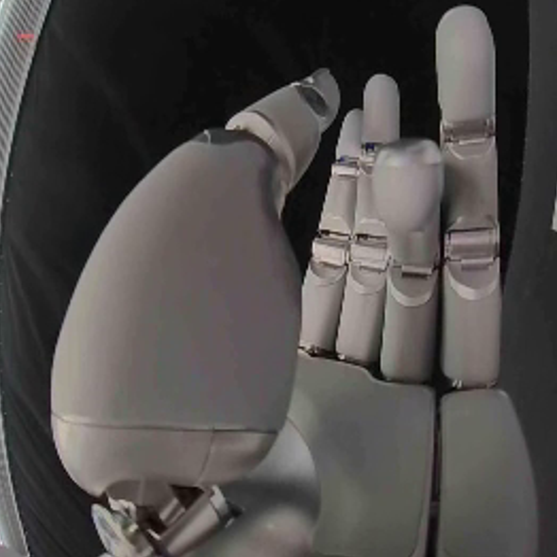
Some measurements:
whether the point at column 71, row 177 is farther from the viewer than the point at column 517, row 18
Yes.
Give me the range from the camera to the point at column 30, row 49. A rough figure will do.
It's about 82 cm away.
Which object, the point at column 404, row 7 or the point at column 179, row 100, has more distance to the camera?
It would be the point at column 179, row 100.
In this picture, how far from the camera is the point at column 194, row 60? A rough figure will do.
About 59 cm.
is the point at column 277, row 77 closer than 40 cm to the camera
No.
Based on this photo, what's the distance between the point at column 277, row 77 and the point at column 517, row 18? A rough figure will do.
That's roughly 55 cm.
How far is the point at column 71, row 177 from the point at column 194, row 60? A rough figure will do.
My estimate is 52 cm.
